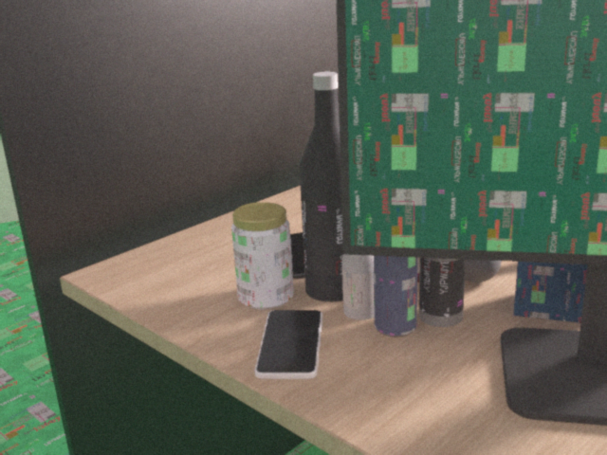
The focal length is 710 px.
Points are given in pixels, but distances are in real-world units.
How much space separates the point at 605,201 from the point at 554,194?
0.049 meters

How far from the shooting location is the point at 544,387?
755mm

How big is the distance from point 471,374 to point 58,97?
720 mm

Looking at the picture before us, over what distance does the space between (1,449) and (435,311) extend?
1.338 metres

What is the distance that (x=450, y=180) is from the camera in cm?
72.3

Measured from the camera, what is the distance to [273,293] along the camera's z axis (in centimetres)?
94.5

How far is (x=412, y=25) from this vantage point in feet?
2.205

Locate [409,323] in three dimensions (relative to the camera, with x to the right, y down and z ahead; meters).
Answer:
(0.129, 0.117, 0.871)

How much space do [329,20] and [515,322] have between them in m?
0.806

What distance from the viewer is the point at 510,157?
702 millimetres

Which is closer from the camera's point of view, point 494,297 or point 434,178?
point 434,178

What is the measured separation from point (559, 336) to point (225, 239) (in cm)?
56.1

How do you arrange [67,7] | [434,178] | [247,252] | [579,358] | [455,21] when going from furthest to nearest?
[67,7] > [247,252] > [579,358] > [434,178] > [455,21]

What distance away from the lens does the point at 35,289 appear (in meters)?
1.139

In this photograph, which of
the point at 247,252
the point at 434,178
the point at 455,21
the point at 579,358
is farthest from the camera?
the point at 247,252

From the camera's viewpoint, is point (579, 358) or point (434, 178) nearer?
point (434, 178)

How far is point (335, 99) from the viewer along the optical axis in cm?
89.1

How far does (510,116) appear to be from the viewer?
0.687m

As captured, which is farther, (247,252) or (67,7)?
(67,7)

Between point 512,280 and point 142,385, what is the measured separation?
2.336ft

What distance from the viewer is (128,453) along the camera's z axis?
4.413ft

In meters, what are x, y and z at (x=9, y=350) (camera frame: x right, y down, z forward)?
(-0.902, 0.377, 2.193)

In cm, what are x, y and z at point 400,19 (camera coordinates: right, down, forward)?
(9.1, -19.6, 67.2)
